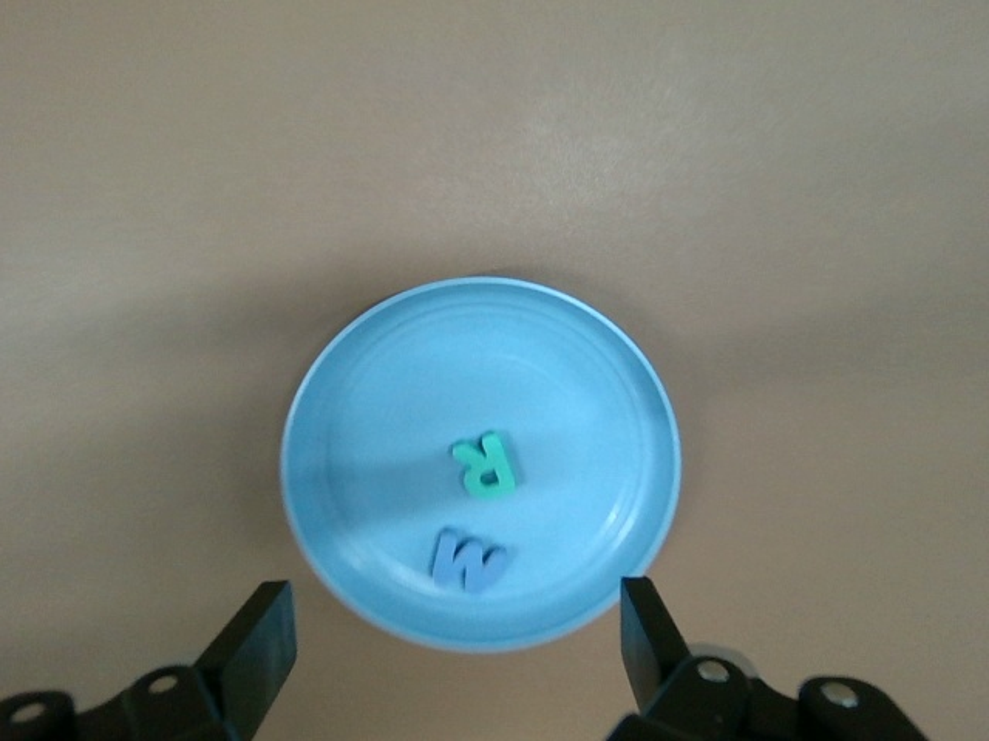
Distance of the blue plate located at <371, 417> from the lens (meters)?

about 0.308 meters

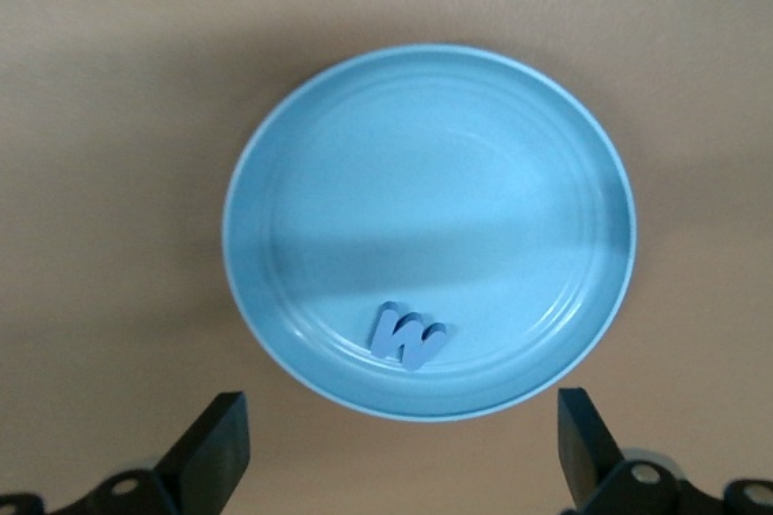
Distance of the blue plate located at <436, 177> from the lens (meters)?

about 0.261 meters

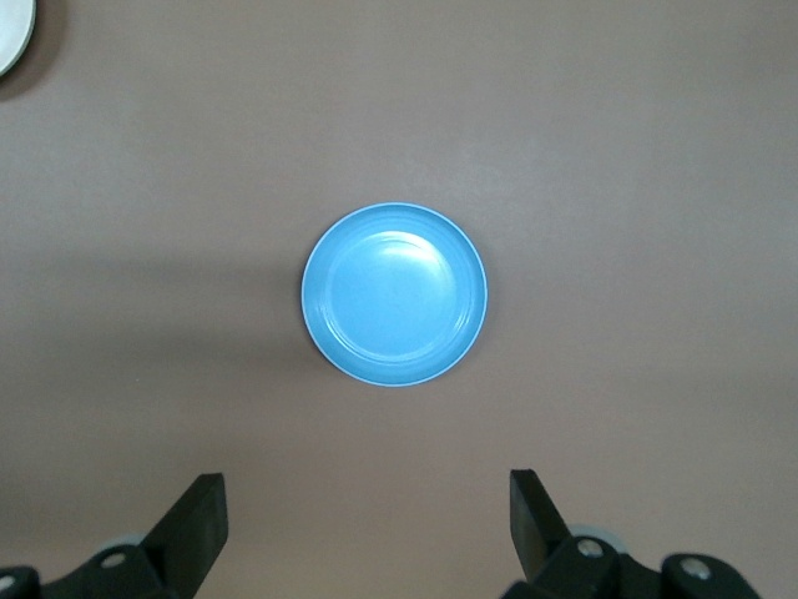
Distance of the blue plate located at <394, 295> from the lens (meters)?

about 0.533 meters

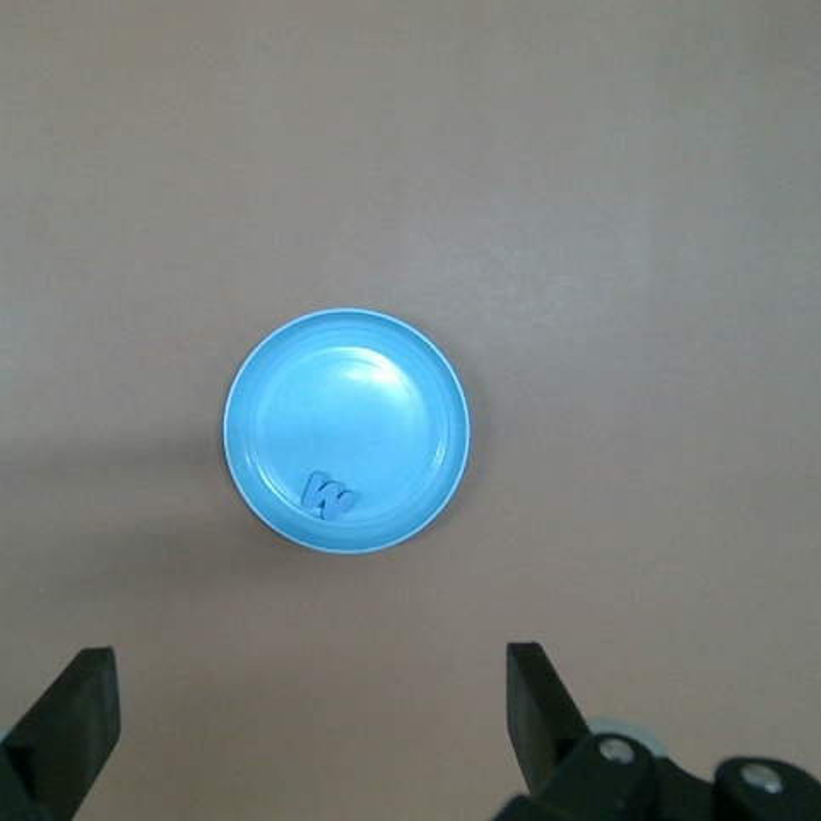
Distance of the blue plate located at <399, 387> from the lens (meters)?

about 0.545 meters

